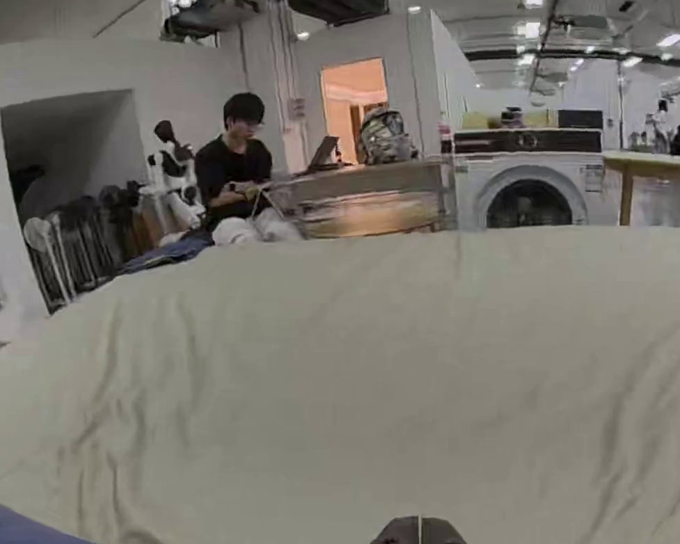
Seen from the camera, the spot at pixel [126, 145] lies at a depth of 4.97 m.
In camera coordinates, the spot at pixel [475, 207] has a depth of 1.53 m.
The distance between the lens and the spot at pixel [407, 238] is 1.02 m.
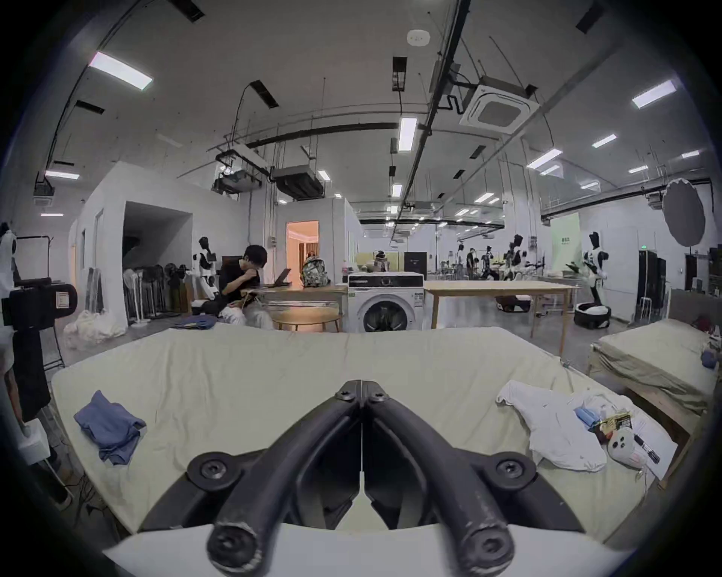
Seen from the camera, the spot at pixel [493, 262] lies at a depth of 5.98 m.
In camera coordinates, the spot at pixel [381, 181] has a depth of 8.28 m.
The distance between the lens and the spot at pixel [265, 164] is 4.29 m.
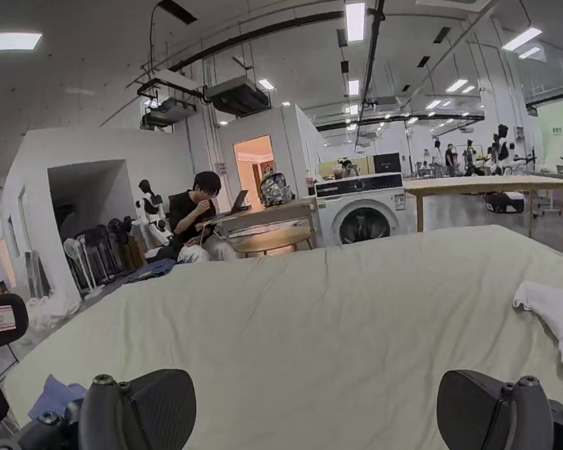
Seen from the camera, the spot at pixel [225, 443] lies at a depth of 0.24 m.
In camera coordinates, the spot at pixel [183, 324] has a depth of 0.62 m.
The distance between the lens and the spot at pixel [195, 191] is 1.92 m.
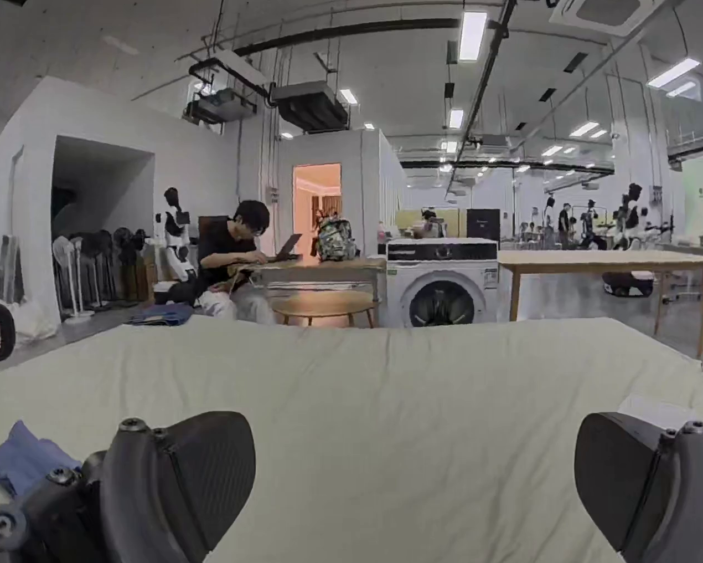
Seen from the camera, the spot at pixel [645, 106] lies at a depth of 3.82 m.
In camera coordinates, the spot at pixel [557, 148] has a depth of 6.70 m.
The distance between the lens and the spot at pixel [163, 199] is 4.79 m.
